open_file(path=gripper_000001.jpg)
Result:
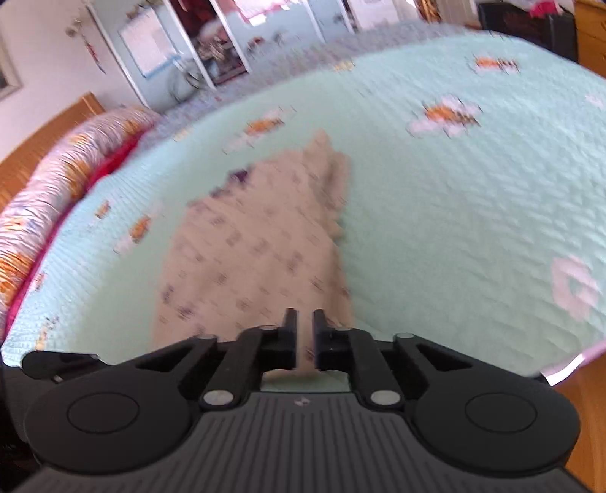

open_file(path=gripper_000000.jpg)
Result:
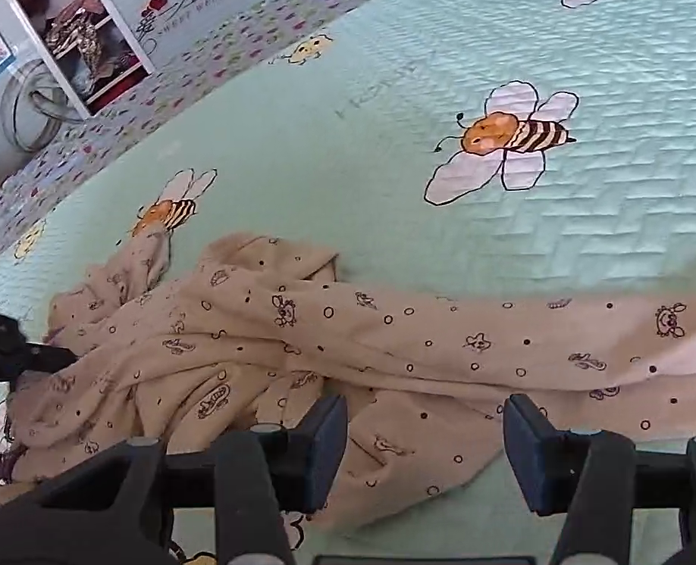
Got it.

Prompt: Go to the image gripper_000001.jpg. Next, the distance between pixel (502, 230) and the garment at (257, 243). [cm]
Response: 21.8 cm

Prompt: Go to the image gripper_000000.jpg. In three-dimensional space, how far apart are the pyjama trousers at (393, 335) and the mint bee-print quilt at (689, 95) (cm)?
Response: 25.6 cm

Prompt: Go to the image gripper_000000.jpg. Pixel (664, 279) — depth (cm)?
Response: 22.5 cm

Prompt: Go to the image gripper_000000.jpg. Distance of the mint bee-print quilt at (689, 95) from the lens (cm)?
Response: 30.5 cm

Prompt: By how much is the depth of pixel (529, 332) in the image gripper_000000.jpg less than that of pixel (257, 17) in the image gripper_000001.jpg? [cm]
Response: 151.2 cm

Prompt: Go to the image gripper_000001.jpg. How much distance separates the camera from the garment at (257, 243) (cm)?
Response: 25.9 cm

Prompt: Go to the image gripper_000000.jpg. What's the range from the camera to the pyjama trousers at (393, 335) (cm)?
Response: 24.1 cm

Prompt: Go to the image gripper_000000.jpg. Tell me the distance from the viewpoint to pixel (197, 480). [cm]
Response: 8.8 cm

